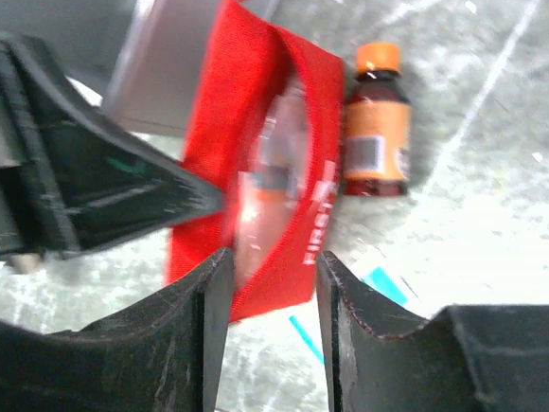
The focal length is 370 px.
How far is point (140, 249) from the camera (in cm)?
37.5
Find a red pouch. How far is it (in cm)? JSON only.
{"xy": [251, 56], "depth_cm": 18.3}
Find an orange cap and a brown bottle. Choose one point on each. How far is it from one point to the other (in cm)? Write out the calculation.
Orange cap: at (373, 56), depth ≈ 24.1 cm
Brown bottle: at (378, 110), depth ≈ 23.4 cm
Gap in the image plane ≈ 3.7 cm
Depth gap = 24.1 - 23.4 = 0.7 cm
Total distance = √(gap in the image plane² + depth gap²) = √(3.7² + 0.7²) = 3.8 cm
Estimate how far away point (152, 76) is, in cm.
23.0
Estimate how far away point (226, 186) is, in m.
0.213
